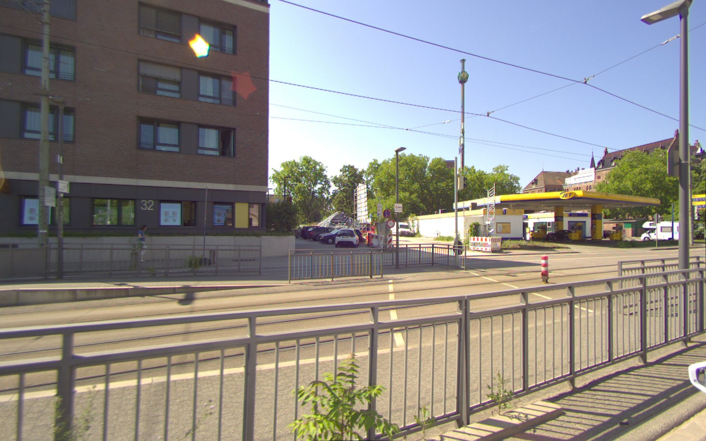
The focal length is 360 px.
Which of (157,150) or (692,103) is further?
(157,150)

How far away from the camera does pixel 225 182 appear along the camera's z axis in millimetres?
20810

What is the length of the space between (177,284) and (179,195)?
482 inches

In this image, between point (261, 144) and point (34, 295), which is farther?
point (261, 144)

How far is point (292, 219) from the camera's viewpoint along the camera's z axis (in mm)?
22875

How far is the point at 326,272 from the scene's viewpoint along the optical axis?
12426 millimetres

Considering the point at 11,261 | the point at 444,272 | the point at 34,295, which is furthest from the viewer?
the point at 444,272

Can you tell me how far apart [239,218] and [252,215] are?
730mm

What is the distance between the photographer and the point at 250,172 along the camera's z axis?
70.5 feet

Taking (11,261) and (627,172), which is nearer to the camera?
(11,261)

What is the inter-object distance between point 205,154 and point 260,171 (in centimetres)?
319

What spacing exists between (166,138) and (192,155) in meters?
1.61

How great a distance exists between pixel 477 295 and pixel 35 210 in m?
16.9

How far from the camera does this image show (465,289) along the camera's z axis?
367 inches

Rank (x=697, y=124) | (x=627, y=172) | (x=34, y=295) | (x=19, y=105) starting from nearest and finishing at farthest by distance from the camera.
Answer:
(x=697, y=124) → (x=34, y=295) → (x=19, y=105) → (x=627, y=172)

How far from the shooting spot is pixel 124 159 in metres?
18.6

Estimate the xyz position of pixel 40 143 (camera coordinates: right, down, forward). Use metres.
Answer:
(-12.68, -3.09, 14.58)

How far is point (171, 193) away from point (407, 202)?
5303 cm

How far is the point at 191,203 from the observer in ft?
76.6

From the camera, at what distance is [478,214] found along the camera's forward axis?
41.9 m

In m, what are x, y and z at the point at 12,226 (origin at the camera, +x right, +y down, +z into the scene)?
(-15.78, 0.15, 16.64)

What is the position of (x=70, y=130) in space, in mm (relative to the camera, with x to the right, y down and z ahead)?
(-13948, -4364, 17706)

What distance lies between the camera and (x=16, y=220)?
55.1 feet
